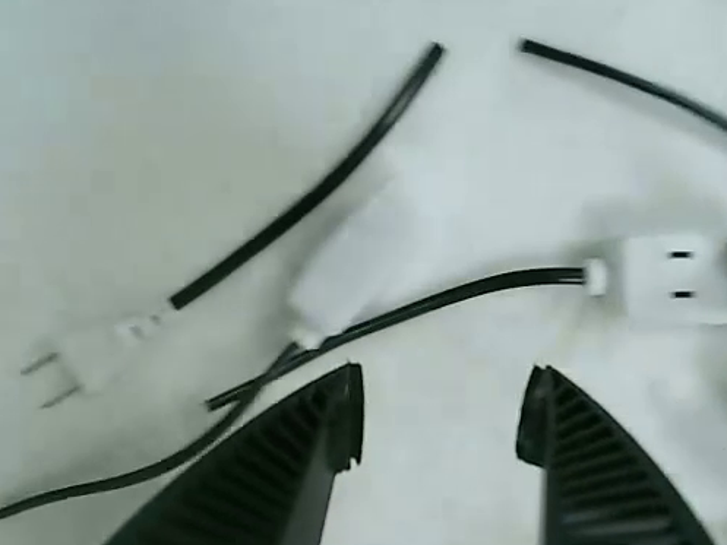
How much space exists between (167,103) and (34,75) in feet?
0.170

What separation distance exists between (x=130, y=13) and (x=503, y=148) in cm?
13.8

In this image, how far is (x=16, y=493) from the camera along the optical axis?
0.242 metres

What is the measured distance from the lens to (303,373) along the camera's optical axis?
229mm

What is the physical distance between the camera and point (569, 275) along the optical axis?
0.211 metres

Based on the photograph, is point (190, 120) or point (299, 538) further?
point (190, 120)

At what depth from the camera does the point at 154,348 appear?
23.6cm

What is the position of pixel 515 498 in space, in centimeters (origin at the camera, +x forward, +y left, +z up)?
(22.0, -5.1, -7.6)

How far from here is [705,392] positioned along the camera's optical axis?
213mm

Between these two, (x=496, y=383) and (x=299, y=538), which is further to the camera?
(x=496, y=383)

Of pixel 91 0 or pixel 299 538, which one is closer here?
pixel 299 538

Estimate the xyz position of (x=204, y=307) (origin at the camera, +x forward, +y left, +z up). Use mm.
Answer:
(235, 56, -12)

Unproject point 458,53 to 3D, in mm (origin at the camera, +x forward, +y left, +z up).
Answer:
(222, -32, 73)

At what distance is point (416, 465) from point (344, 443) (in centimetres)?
10.7

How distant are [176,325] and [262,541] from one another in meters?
0.160

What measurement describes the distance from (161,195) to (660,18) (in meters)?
0.178

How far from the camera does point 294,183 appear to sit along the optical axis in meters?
0.228

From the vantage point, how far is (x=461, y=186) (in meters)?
0.221

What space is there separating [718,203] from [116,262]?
20.5 centimetres

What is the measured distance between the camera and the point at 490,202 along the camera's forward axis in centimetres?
22.0

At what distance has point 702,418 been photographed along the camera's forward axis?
213mm
